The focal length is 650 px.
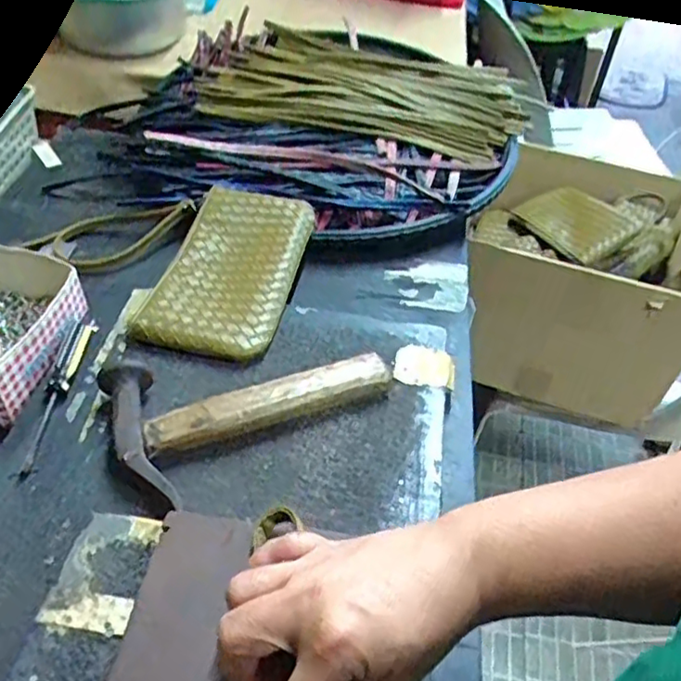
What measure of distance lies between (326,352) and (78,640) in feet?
0.890

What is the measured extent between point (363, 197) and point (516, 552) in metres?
0.472

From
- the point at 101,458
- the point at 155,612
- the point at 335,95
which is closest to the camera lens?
the point at 155,612

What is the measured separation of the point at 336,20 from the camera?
0.900m

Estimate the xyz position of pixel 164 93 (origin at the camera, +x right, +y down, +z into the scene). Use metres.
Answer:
(-0.218, -0.307, 0.805)

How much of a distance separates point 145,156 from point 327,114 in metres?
0.210

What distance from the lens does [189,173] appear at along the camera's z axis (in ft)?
2.245

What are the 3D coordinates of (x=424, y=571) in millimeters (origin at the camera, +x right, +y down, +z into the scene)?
(36, 99, 279)

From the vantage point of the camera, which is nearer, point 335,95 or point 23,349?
point 23,349

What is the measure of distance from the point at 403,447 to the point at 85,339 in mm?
262

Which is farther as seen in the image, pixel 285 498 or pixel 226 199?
pixel 226 199

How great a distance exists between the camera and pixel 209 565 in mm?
339

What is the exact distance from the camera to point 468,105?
0.770m

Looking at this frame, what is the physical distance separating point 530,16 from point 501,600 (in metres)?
1.717

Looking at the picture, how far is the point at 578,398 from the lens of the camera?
93.3cm

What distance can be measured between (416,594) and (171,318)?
32.2 cm

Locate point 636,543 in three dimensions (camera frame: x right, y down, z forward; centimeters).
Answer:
(13.0, 8.9, 28.6)

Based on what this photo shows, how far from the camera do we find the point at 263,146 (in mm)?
700

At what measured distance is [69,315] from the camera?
51.3cm

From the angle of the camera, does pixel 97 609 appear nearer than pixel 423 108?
Yes

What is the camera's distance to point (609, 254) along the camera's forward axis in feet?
2.999

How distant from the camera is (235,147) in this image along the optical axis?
27.39 inches

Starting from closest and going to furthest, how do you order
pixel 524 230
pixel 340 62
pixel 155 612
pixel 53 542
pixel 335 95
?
pixel 155 612
pixel 53 542
pixel 335 95
pixel 340 62
pixel 524 230
